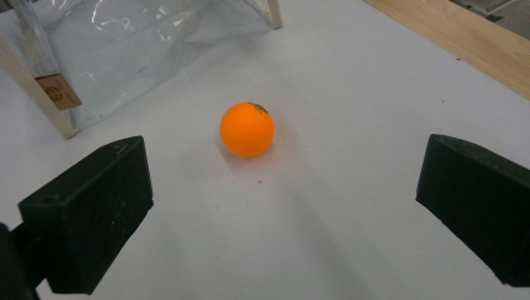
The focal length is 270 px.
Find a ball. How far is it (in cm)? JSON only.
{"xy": [248, 129], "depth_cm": 18.6}
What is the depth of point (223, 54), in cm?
27.9
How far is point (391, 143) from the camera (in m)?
0.208
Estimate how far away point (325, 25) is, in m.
0.288
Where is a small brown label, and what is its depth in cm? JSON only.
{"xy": [58, 93], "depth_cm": 21.1}
